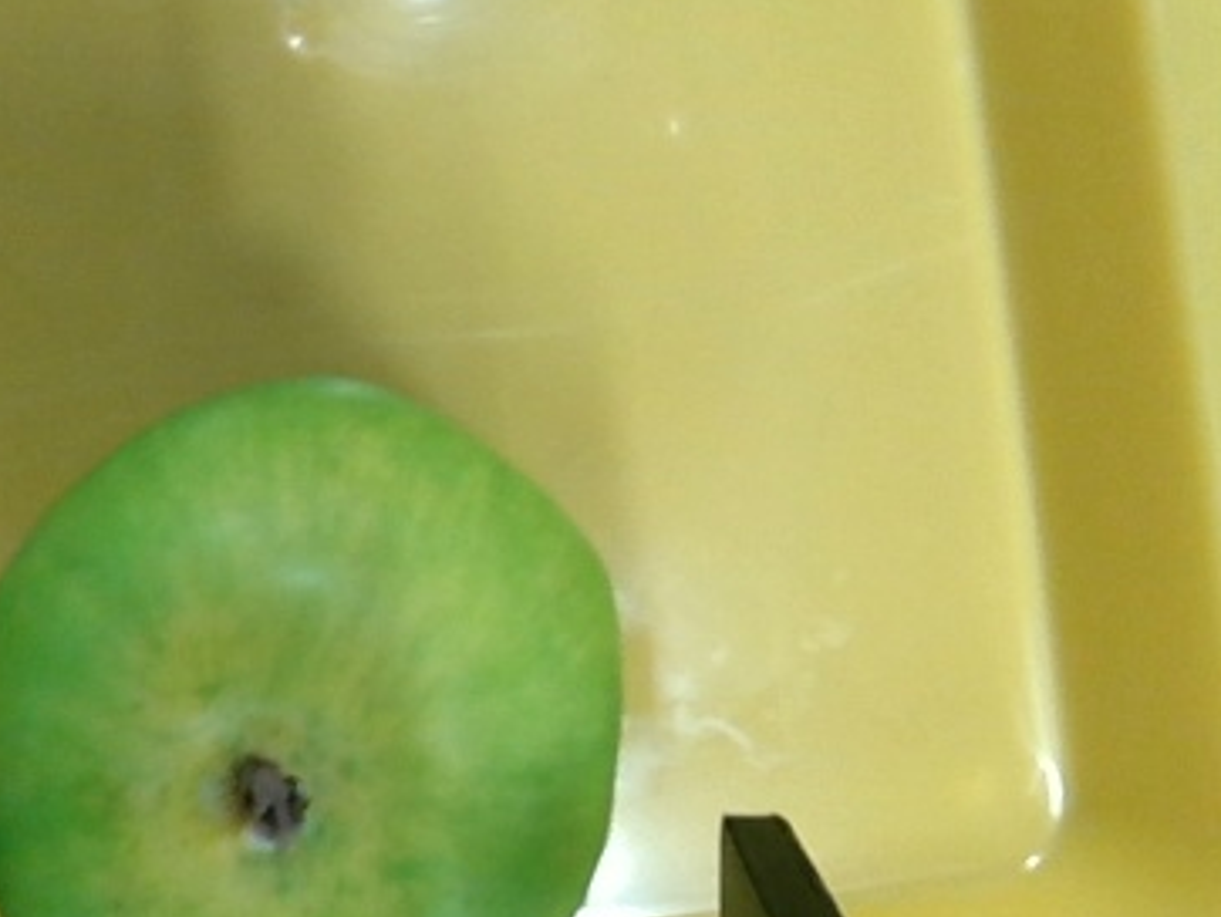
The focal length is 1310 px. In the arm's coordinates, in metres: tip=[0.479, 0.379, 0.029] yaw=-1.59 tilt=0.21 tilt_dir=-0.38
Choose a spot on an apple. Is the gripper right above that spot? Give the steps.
Apple: pixel (291, 716)
Going straight down, the gripper lands at: (336, 844)
Gap right in the picture ≈ -0.004 m
Gap up in the picture ≈ 0.024 m
Picture right, in the arm's axes = (cos(yaw), sin(yaw)) = (cos(-1.59), sin(-1.59)) = (-0.019, -1.000)
Picture up, in the arm's axes = (-sin(yaw), cos(yaw)) = (1.000, -0.019)
Move = gap right × picture right + gap up × picture up = -0.004 × (-0.019, -1.000) + 0.024 × (1.000, -0.019) = (0.024, 0.004) m
New position = tip + move = (0.479, 0.379) + (0.024, 0.004) = (0.503, 0.383) m
Distance to move = √(0.024² + 0.004²) = 0.024 m
Lined up (within 0.02 m)? 0.024 ≥ 0.02, so no
